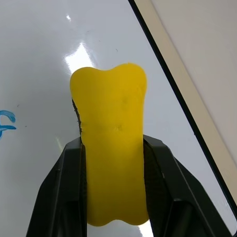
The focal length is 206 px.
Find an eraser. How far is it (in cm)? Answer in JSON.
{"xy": [111, 140], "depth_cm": 8.8}
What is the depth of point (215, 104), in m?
0.151
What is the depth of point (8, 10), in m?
0.156
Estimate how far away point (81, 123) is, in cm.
9.0
